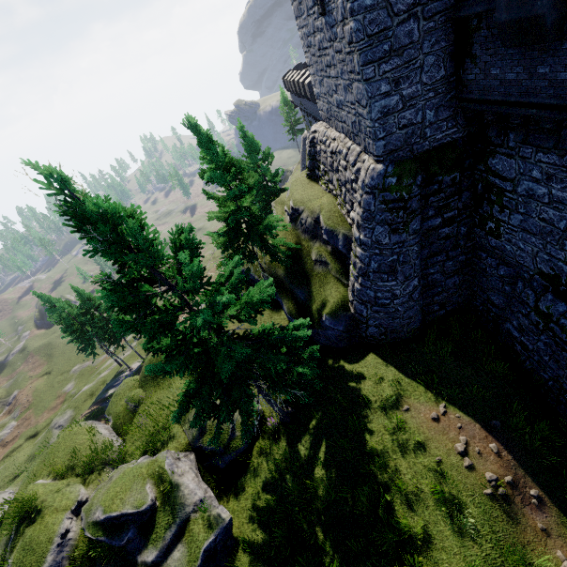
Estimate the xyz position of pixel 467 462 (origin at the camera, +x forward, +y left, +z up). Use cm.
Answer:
(932, -581, -566)

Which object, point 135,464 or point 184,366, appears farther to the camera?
point 135,464

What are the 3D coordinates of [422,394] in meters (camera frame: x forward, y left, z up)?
(11.61, -5.47, -4.36)

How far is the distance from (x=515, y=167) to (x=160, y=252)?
1121 centimetres

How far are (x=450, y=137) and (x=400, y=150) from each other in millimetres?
1864

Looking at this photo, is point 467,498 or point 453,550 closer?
point 453,550

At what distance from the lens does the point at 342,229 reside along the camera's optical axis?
14.8 metres

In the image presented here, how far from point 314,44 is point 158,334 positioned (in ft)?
48.4

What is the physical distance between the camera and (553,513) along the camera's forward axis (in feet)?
27.5

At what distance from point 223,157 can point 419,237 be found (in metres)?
9.68

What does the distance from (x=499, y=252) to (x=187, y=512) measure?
51.3 feet

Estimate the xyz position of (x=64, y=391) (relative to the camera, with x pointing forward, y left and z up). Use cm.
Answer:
(5391, 3911, -1943)

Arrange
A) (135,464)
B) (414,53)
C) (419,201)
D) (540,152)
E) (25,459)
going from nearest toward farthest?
(540,152) → (414,53) → (419,201) → (135,464) → (25,459)

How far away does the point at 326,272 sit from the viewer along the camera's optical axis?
16.8 metres

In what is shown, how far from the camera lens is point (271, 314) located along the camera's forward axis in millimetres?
20684

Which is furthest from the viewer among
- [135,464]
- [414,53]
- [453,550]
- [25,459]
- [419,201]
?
[25,459]

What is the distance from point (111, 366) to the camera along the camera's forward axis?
164 ft

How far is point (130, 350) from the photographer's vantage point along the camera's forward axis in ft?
170

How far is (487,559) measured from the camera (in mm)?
7722

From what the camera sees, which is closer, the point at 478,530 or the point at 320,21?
the point at 478,530

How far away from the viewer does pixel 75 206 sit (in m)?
6.54

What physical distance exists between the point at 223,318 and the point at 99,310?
34.7 meters

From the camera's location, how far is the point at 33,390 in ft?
190
